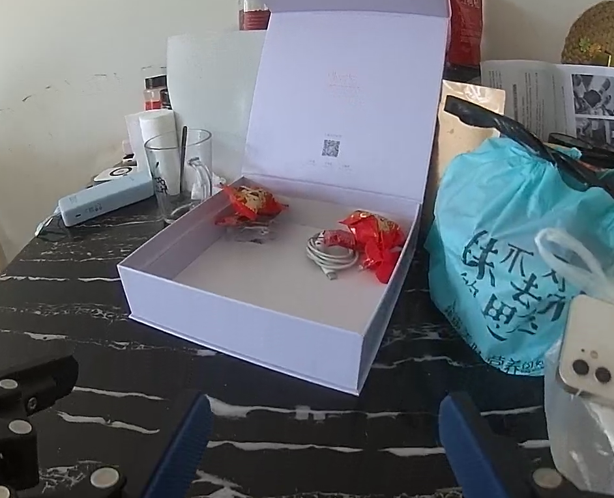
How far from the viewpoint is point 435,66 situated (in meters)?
0.40

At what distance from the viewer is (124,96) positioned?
69.6cm

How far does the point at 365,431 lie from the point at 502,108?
32.5 centimetres

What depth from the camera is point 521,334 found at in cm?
26.4

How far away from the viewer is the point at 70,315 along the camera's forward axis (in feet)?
1.17

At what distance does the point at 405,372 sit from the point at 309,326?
3.67 inches

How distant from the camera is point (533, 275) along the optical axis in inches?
9.00

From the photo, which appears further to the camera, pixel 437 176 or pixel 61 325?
pixel 437 176

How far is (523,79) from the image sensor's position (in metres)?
0.48

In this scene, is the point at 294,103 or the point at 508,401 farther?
the point at 294,103

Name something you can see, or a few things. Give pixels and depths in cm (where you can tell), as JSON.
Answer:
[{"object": "coiled white cable", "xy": [330, 256]}, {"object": "blue bag", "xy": [515, 256], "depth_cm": 23.7}, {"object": "light blue power bank", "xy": [105, 204], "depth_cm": 55.1}, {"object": "glass mug", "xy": [176, 178]}, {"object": "open white box", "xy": [255, 325], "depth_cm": 28.4}, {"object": "black marble table", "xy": [326, 483], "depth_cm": 21.7}]

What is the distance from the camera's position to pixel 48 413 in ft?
0.82

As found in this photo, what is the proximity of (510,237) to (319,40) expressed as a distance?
339 millimetres

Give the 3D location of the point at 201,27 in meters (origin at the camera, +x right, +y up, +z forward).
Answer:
(-0.194, 0.409, 0.634)

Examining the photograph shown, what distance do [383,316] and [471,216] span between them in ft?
0.34

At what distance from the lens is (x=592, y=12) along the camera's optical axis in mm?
421

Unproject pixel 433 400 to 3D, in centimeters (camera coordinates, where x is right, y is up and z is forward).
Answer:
(9.3, -11.1, 27.1)

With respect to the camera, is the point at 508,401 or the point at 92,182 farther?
the point at 92,182
